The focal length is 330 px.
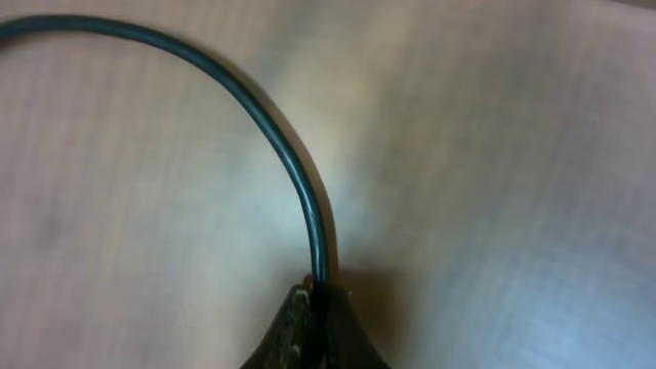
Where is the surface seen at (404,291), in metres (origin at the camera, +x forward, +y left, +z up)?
(0.097, -0.023, -0.032)

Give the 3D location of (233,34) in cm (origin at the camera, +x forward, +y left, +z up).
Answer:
(10.3, 2.9, 4.6)

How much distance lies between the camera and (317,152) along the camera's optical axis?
0.100 m

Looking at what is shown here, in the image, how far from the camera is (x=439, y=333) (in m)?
0.095

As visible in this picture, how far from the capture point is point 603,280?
0.089m

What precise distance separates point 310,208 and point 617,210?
3.27 inches

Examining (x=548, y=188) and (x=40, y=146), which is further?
(x=40, y=146)

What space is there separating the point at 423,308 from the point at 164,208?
8.6cm

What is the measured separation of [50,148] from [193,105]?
55mm

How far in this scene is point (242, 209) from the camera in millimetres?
104

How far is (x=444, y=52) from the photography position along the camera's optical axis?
94 millimetres

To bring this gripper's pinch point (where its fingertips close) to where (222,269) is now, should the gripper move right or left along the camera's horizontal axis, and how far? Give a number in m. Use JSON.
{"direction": "left", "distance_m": 0.032}

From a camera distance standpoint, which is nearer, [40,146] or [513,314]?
[513,314]

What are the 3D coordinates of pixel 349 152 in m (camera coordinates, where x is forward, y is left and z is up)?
(0.098, -0.007, 0.009)

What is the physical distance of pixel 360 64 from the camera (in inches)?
3.83

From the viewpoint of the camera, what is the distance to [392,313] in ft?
0.319

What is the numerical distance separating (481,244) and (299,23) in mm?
84

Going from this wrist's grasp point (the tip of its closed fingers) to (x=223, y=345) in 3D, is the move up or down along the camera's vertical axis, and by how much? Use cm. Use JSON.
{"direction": "down", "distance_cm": 1.7}

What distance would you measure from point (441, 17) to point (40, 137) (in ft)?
0.449

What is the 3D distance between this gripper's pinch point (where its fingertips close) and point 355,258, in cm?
1.6

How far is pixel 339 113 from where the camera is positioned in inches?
3.88

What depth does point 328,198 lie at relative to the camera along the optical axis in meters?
0.099

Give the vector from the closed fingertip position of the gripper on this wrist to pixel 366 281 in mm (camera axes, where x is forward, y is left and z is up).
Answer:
(3, -12, 6)

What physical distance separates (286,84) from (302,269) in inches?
2.21

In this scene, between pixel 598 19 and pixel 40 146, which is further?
pixel 40 146
